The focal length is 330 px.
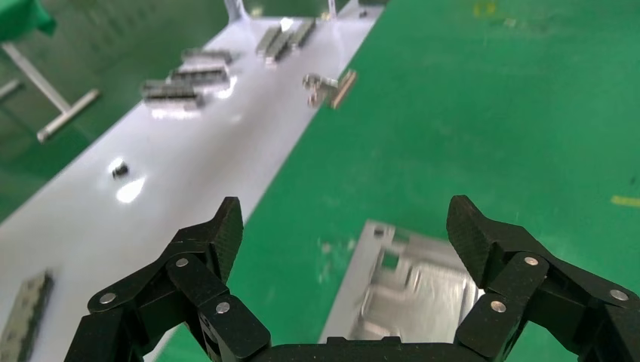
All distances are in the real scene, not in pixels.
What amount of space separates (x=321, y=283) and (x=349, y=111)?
0.215 metres

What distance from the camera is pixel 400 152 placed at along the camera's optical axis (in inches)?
13.48

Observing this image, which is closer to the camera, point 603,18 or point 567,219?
point 567,219

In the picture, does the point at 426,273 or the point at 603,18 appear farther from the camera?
the point at 603,18

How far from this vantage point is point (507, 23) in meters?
0.436

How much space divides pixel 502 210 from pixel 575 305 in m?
0.202

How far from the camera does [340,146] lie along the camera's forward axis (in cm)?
36.5

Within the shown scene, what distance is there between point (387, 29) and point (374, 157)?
258 mm

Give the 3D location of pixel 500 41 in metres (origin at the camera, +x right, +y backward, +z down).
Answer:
(0.229, -0.416, -0.183)

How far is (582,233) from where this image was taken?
0.255 metres

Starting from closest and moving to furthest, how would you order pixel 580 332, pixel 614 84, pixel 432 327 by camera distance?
pixel 580 332, pixel 432 327, pixel 614 84

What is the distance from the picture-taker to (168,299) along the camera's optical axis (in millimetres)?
101

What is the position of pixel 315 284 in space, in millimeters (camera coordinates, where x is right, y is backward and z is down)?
(-5, -273, 83)

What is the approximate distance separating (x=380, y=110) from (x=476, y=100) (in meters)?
0.106

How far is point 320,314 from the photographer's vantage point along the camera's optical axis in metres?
0.257

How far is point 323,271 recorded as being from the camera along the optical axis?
27.8cm

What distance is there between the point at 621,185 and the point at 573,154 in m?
0.044

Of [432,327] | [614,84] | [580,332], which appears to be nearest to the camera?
[580,332]

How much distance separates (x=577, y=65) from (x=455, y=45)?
0.451ft

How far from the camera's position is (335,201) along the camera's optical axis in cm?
32.0

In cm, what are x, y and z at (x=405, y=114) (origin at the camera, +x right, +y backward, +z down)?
(9.7, -37.5, -8.1)

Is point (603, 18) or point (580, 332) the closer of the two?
point (580, 332)

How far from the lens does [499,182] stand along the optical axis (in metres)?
0.297
